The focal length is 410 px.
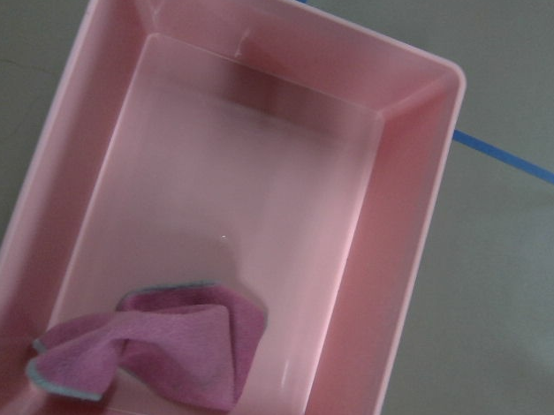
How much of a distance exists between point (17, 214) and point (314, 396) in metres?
0.264

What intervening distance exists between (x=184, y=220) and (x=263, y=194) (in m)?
0.070

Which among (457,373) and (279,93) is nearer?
(279,93)

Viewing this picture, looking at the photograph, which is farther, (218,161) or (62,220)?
(218,161)

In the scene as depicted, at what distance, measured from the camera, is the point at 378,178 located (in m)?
0.355

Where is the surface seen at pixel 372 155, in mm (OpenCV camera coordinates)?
(87, -47, 373)

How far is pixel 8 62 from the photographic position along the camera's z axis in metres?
0.323

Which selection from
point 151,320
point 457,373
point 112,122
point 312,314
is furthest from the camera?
point 457,373

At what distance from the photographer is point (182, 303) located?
0.332m

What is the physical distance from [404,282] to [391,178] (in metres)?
0.095

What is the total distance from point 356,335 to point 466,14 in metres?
0.323

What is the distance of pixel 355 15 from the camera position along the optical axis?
14.80 inches

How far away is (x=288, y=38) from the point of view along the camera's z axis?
299 mm

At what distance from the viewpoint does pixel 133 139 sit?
0.335 m

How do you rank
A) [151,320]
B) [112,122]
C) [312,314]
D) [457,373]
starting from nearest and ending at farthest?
[151,320], [112,122], [312,314], [457,373]

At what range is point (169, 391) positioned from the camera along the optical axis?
1.066 feet

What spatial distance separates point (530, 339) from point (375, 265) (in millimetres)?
208

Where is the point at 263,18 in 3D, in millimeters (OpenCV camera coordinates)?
(-9, -131, 282)

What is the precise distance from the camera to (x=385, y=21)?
381mm

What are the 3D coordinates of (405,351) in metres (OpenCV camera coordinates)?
(0.117, 0.132, 0.375)

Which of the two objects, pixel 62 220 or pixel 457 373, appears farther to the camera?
pixel 457 373

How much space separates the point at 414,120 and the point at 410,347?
205 millimetres

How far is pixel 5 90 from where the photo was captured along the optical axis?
0.322 metres
